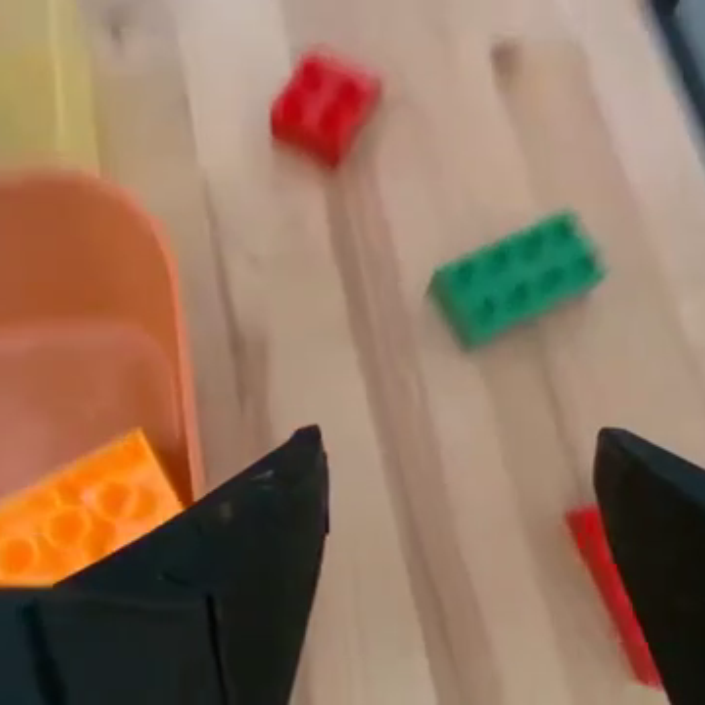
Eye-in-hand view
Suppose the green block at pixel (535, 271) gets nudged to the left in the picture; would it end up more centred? yes
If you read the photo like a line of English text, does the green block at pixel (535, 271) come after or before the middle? after
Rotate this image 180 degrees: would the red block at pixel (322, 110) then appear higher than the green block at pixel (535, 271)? no
